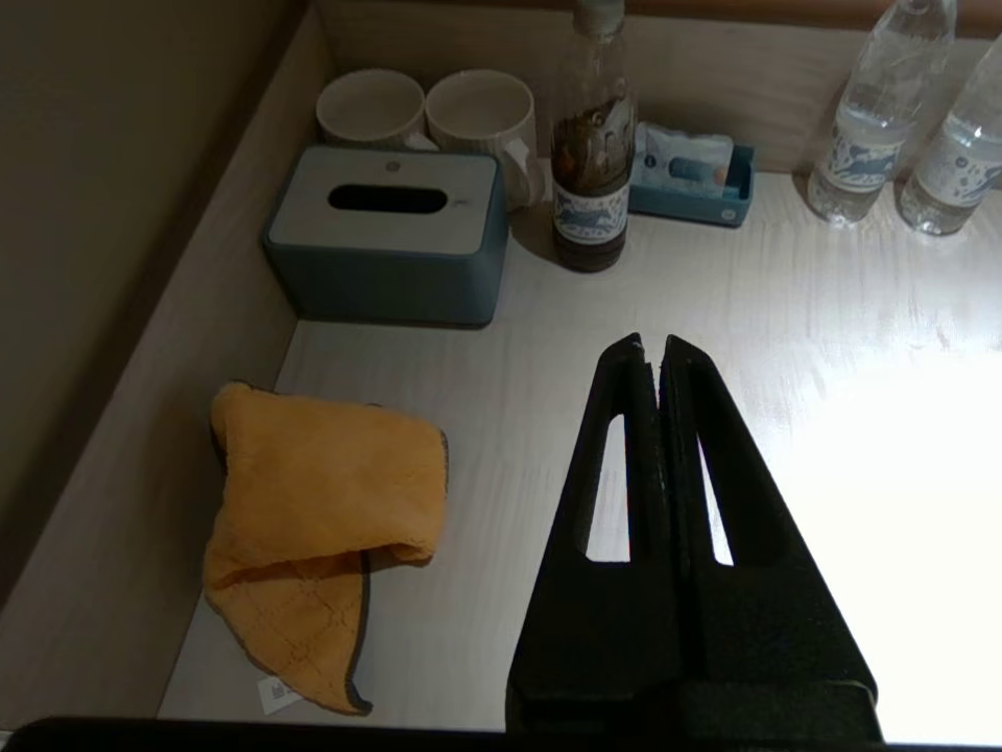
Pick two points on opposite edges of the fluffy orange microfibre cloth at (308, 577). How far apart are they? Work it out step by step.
Physical size ≈ 17.7 cm
Edges: (290, 685), (338, 403)
Size in pixels = √((338 - 290)² + (685 - 403)²) = 286 px
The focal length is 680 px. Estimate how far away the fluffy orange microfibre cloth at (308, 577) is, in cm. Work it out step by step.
Distance = focal length × physical size / size in pixels = 680 × 17.7 / 286 = 42.1 cm
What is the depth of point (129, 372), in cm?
36.2
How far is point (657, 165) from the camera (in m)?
0.617
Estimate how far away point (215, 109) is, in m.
0.445
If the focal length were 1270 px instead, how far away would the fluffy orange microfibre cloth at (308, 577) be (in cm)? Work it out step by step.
Distance = focal length × physical size / size in pixels = 1270 × 17.7 / 286 = 78.6 cm
